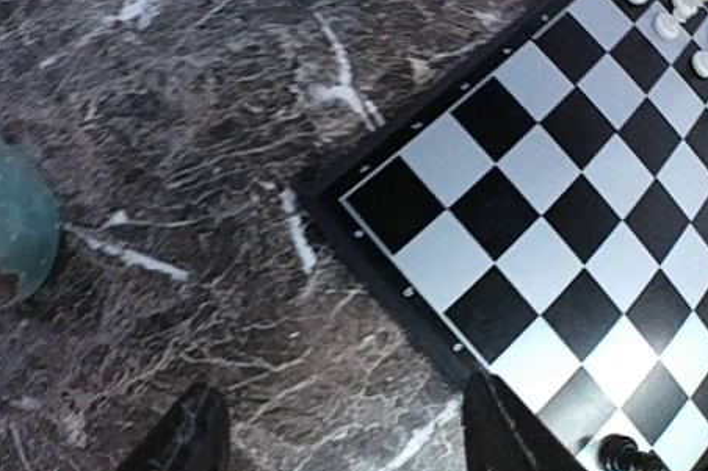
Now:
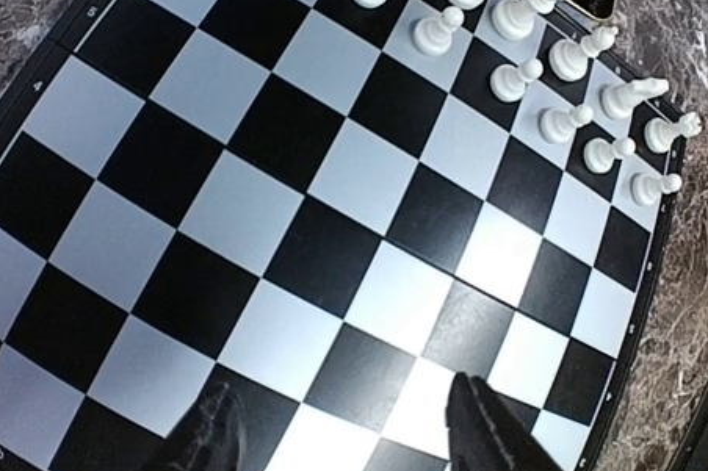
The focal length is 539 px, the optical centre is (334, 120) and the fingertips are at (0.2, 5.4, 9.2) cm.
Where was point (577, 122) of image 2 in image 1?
out of view
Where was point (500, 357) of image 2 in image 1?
out of view
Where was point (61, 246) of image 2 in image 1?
[507, 157]
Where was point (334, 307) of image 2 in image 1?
[656, 254]
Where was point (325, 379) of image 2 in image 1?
[641, 304]
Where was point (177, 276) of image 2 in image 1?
[575, 202]
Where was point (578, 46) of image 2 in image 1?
out of view
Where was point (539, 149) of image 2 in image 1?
out of view
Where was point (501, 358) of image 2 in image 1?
out of view
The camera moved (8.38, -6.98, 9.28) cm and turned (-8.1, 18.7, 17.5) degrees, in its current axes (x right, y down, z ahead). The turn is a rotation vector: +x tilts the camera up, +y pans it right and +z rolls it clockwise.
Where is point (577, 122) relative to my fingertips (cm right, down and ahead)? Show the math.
In image 1: out of view, so can't triangulate
Depth by eye ≈ 20.3 cm
Right of the camera ≈ 9.8 cm
Down from the camera ≈ 0.1 cm
From the fingertips = (right, down, depth) - fingertips = (9.8, 0.1, 20.3) - (0.2, 5.4, 9.2) = (9.6, -5.3, 11.1) cm
Between the fingers? no
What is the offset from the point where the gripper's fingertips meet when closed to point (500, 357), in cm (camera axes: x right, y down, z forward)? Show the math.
In image 1: out of view, so can't triangulate
Depth by eye ≈ 18.5 cm
Right of the camera ≈ 6.3 cm
Down from the camera ≈ 9.0 cm
From the fingertips = (right, down, depth) - fingertips = (6.3, 9.0, 18.5) - (0.2, 5.4, 9.2) = (6.1, 3.6, 9.3) cm
Between the fingers? no
